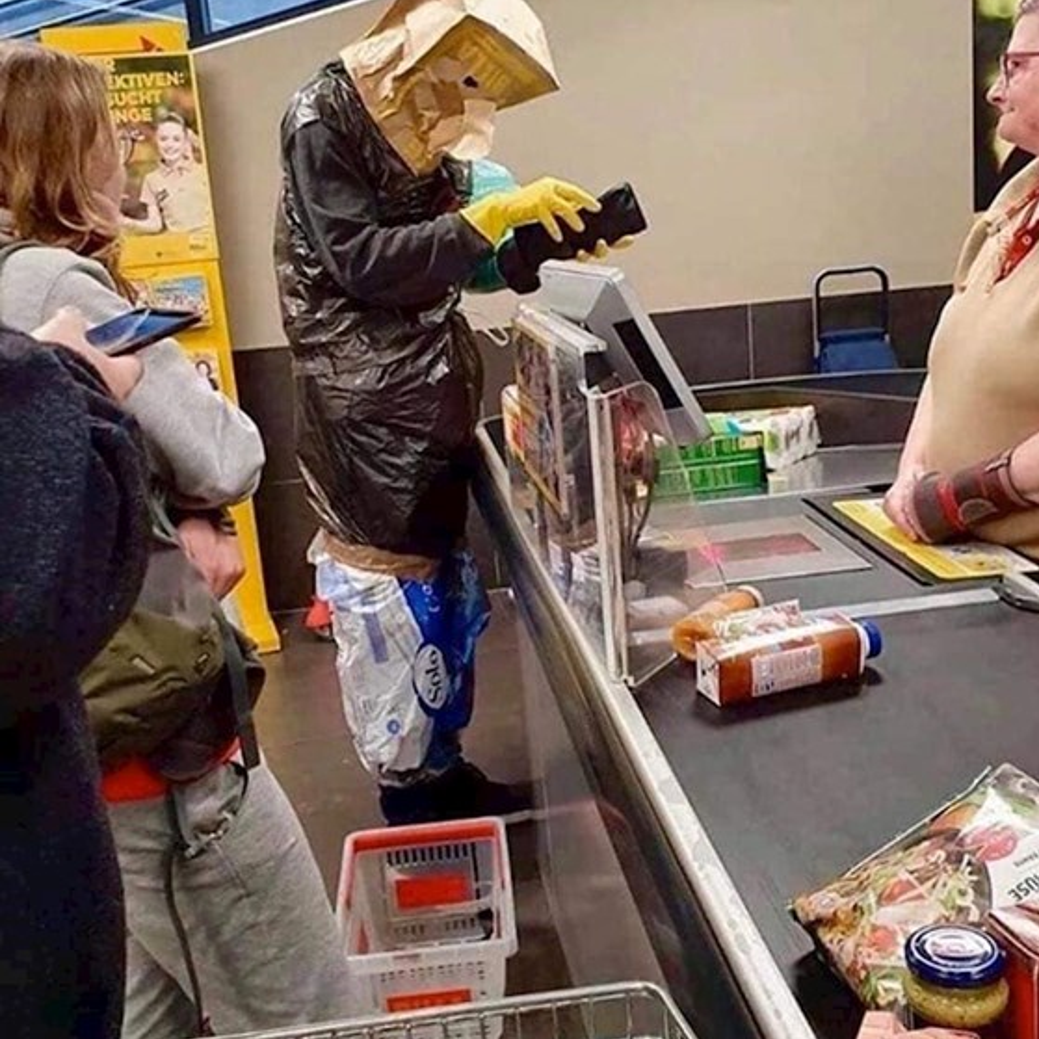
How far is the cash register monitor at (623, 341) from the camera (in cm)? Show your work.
Opposite edges: (543, 268), (708, 434)
Real size ≈ 28.2 cm
Size in the image = √((708 − 543)² + (434 − 268)²) = 234 px
Focal length ≈ 1320 px
Distance from the camera = focal length × real size ÷ size in the image = 1320 × 28.2 ÷ 234 = 159.1 cm
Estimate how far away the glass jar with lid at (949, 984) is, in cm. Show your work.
Opposite edges: (955, 924), (955, 1030)
Real size ≈ 5.9 cm
Size in the image = 1030 − 924 = 106 px
Distance from the camera = focal length × real size ÷ size in the image = 1320 × 5.9 ÷ 106 = 73.5 cm
